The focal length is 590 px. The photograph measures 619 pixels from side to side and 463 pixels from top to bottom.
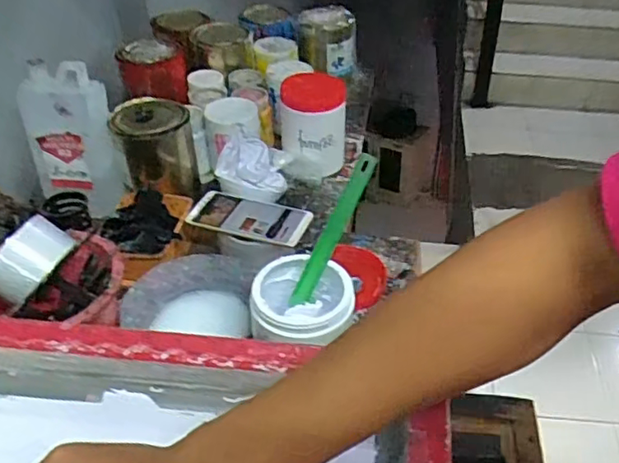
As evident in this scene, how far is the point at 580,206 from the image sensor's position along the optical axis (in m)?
0.308

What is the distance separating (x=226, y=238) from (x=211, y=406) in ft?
1.130

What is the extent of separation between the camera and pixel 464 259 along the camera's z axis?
1.034ft

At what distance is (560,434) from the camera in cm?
144.4

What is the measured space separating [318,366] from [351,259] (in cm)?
47.8

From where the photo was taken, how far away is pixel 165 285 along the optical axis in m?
0.729

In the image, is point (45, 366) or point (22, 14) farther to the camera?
point (22, 14)

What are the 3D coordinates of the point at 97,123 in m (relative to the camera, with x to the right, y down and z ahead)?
(-0.280, -0.144, 0.818)

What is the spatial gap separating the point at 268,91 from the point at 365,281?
16.42 inches

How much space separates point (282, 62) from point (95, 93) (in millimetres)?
345

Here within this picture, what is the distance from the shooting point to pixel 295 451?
0.304 metres

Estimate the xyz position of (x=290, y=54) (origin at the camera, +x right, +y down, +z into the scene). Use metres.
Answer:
(-0.034, -0.324, 1.085)

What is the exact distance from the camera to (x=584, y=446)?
142.2 centimetres

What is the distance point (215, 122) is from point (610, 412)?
125.8 centimetres

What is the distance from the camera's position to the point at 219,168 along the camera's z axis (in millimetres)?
900

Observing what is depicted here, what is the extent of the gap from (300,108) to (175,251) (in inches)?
11.25

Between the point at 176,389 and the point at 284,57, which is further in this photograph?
the point at 284,57

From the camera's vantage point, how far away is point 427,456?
1.289 feet

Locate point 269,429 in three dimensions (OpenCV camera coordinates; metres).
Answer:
(-0.020, 0.101, 0.307)

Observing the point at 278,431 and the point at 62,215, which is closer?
the point at 278,431

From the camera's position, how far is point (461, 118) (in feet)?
8.030

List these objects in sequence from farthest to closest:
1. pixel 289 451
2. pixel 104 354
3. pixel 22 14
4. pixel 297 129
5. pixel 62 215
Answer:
pixel 22 14 → pixel 297 129 → pixel 62 215 → pixel 104 354 → pixel 289 451

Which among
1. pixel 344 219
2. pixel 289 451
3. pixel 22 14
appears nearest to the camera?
pixel 289 451
